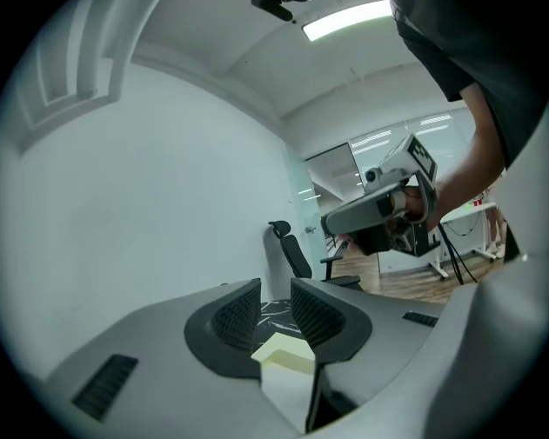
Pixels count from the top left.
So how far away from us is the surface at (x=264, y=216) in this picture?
1284 mm
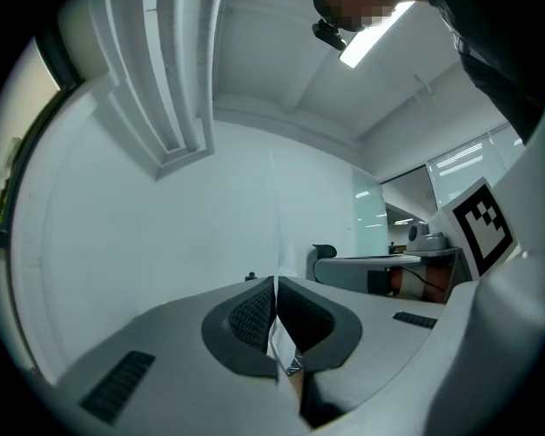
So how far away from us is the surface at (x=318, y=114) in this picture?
1889 mm
